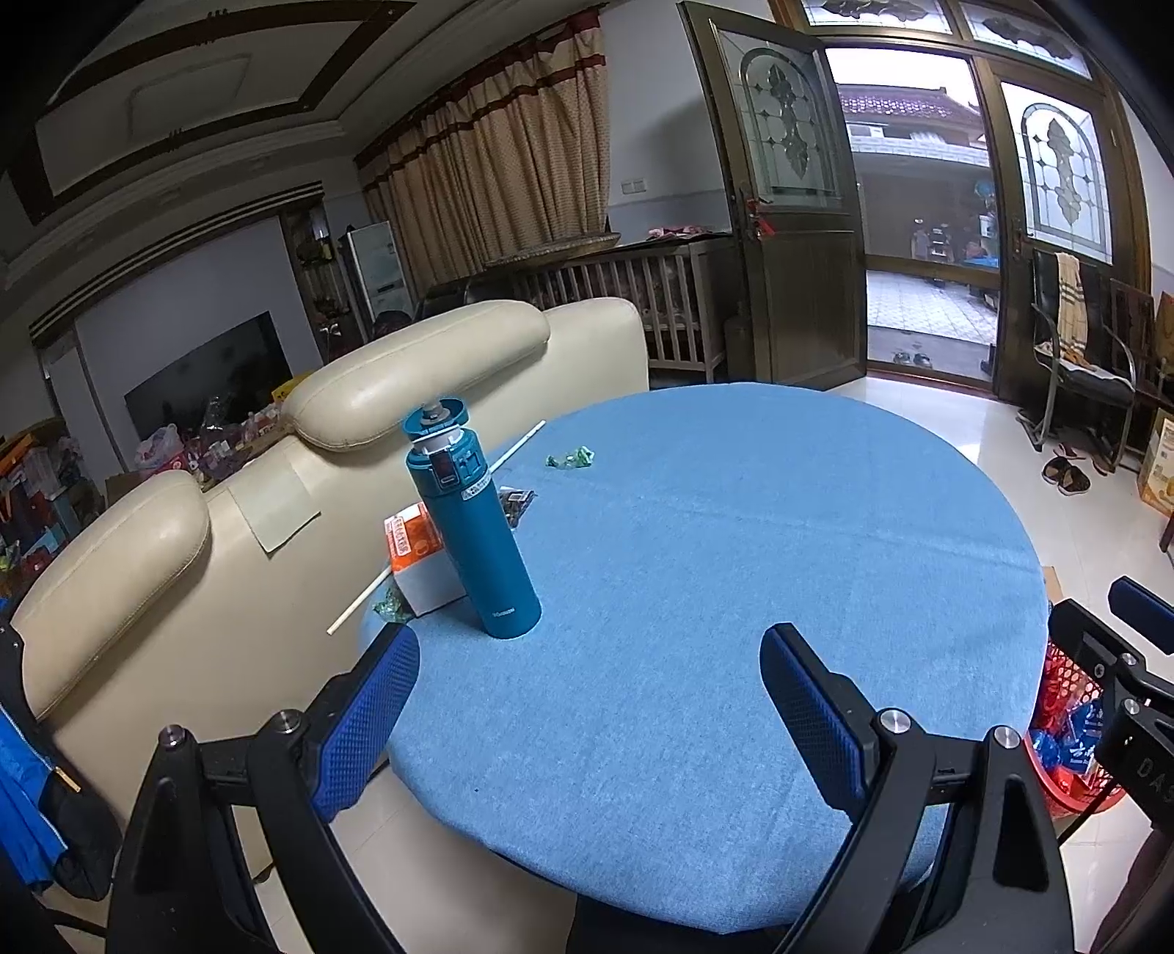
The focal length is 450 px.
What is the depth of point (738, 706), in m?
0.325
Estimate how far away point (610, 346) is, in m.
1.041
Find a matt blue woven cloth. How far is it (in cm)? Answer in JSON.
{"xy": [734, 558], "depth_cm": 47.0}
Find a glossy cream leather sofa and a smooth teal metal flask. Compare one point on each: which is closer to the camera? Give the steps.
Glossy cream leather sofa: at (412, 368), depth ≈ 65.8 cm
Smooth teal metal flask: at (478, 536), depth ≈ 37.8 cm
Depths: 37.8 < 65.8
Closer: smooth teal metal flask
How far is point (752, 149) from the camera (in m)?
1.419
